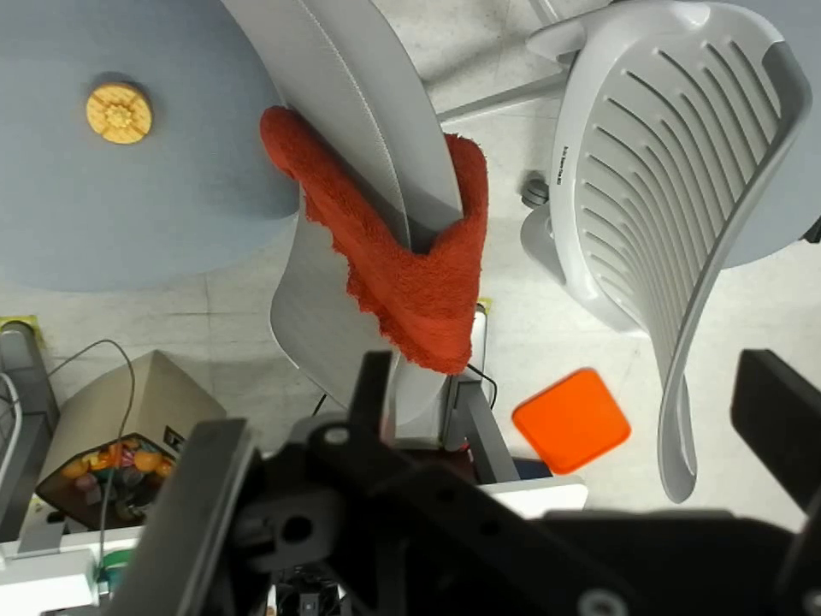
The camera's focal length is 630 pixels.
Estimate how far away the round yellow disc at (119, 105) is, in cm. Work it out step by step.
Real size ≈ 7.4 cm
Edges: (119, 81), (119, 144)
Size in pixels = 144 - 81 = 63 px
Distance from the camera = focal length × real size / size in pixels = 630 × 7.4 / 63 = 74.0 cm
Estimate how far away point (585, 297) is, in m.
0.94
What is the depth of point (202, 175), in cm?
84.6
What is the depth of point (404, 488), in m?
0.09
